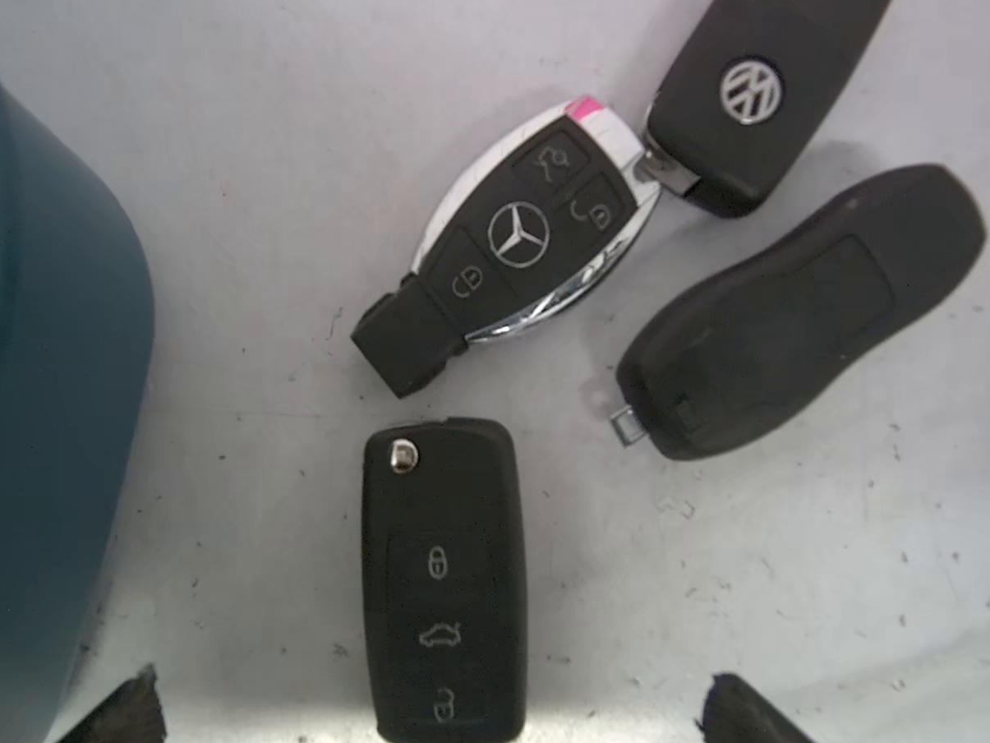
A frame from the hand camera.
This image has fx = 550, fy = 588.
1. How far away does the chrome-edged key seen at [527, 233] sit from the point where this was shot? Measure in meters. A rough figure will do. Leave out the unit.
0.11
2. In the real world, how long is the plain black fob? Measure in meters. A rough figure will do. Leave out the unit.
0.08
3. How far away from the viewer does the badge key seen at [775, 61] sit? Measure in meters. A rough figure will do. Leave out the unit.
0.11
